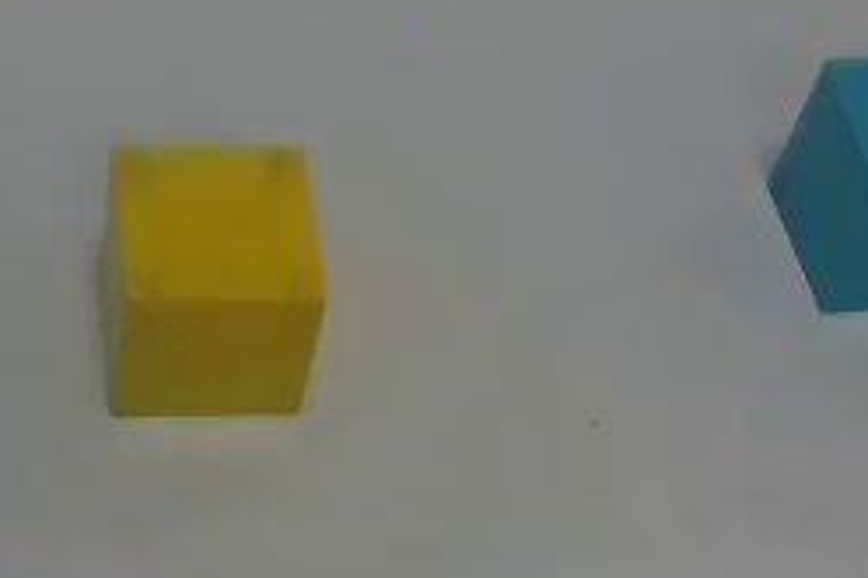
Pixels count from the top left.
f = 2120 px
Operator: gripper aperture needed for the yellow cube at (215,281)? Write numbers in words.
Robot: forty-four millimetres
Operator: How far does the yellow cube at (215,281) lie from the point of view of this shot? Write numbers in words.
Robot: four hundred twelve millimetres
